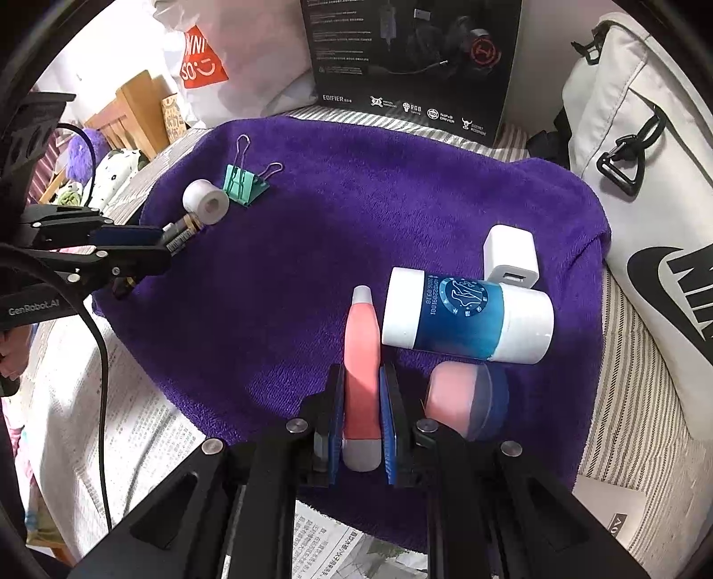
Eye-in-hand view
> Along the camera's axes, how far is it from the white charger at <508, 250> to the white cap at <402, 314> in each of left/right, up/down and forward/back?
left by 6.0 centimetres, down by 3.2 centimetres and back by 1.9 centimetres
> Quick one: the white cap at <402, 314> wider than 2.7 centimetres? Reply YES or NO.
NO
